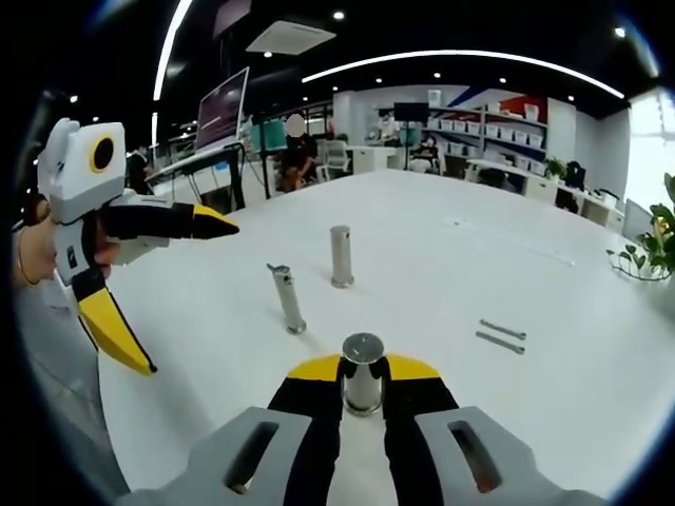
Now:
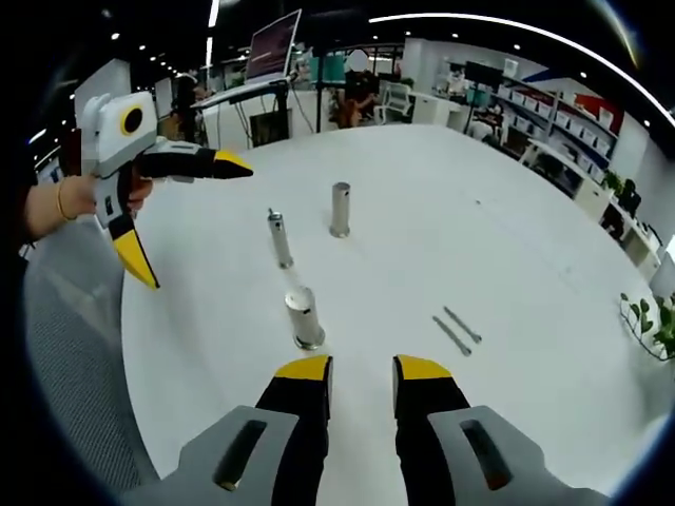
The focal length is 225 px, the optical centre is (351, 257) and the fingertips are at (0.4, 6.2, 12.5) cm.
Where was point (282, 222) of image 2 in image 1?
[289, 276]
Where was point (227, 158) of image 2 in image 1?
[208, 213]
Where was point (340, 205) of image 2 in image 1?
[341, 250]
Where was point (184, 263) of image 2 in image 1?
[171, 346]
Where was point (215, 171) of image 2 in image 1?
[195, 229]
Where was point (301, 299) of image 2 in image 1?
[367, 349]
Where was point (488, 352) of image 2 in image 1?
[537, 344]
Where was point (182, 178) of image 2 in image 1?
[156, 240]
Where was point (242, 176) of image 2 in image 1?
[226, 234]
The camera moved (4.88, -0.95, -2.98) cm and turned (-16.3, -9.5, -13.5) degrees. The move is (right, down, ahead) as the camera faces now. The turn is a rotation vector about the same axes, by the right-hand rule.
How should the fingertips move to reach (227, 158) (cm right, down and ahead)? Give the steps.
Same point in image 1: (208, 213)
Lens distortion: too large to triangulate
Depth ≈ 18.8 cm
Right of the camera ≈ -12.7 cm
Down from the camera ≈ -10.2 cm
From the fingertips = (right, down, depth) - fingertips = (-12.7, -10.2, 18.8) - (0.4, 6.2, 12.5) = (-13.1, -16.4, 6.3) cm
Between the fingers? no
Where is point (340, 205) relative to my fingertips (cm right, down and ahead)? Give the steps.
Same point in image 1: (341, 250)
Lens distortion: small
Without the rotation = (341, 250) rotated by (16.3, 9.5, 13.5) degrees = (389, 186)
Shift in x = 389 - 340 = 49 px
Pixels from centre = 389 - 351 = 38 px
Depth = (focal length * move right - pixels from centre * move ahead) / shift = (225 * 4.88 - 38 * (-2.98)) / 49 = (1098 - (-113.24)) / 49 = 1211.24 / 49 = 24.7 cm
Right of the camera ≈ -1.2 cm
Down from the camera ≈ -6.0 cm
From the fingertips = (right, down, depth) - fingertips = (-1.2, -6.0, 24.7) - (0.4, 6.2, 12.5) = (-1.6, -12.2, 12.2) cm
Between the fingers? no
